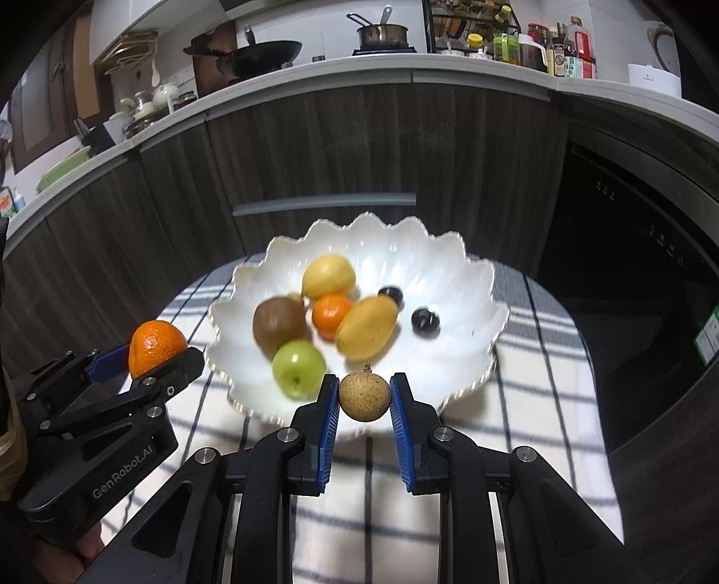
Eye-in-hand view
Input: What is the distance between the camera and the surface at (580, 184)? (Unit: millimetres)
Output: Looks like 442 mm.
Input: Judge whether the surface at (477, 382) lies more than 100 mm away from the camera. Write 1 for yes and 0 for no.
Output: 1
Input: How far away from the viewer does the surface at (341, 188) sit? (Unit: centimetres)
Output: Approximately 72.0 cm.
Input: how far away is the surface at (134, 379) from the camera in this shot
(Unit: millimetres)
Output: Approximately 92 mm.
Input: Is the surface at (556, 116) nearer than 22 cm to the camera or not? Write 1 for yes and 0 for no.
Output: 0
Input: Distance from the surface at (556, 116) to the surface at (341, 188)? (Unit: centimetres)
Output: I'd say 63.7 cm.
